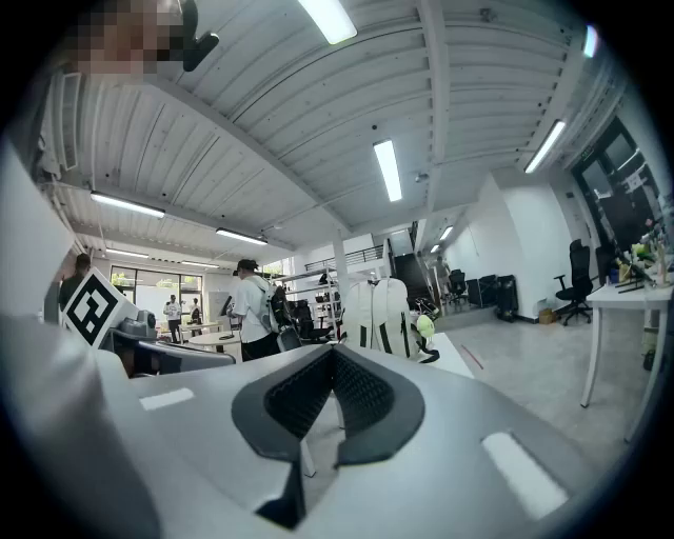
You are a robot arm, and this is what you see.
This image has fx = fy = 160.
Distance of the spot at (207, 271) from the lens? It's 452.5 centimeters away.
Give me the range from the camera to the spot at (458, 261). Roughly 427.9 centimeters.
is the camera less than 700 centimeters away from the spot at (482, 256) yes
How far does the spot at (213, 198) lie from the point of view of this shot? Maybe 211.9 centimeters.
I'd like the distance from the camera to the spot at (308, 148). Its depth is about 168.3 centimeters.
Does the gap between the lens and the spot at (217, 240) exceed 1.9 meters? yes
